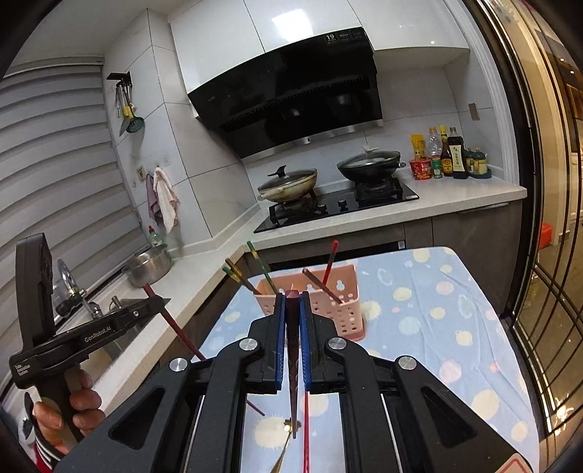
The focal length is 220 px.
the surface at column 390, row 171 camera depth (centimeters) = 92.6
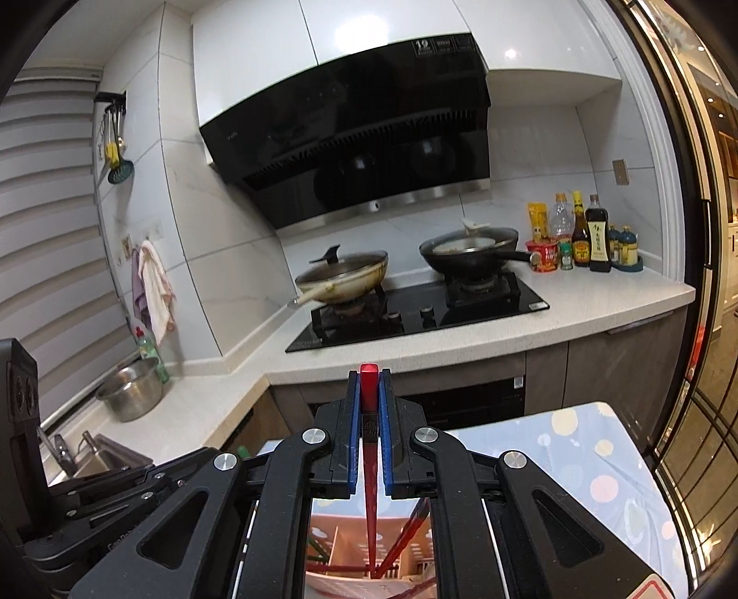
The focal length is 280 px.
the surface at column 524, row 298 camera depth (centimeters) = 72.5
